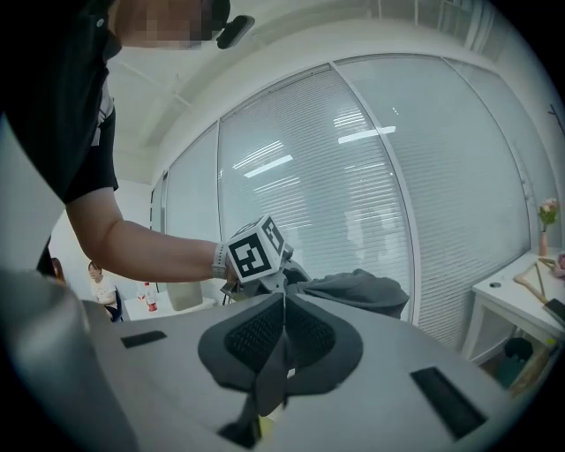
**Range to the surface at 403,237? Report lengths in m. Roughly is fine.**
0.49 metres

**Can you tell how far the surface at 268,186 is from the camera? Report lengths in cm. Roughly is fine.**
78 centimetres

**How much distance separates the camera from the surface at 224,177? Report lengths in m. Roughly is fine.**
0.93 metres

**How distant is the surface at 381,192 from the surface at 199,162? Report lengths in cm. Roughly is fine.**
146 centimetres

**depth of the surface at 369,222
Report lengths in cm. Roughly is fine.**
56 centimetres

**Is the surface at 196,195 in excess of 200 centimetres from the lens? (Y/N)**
N

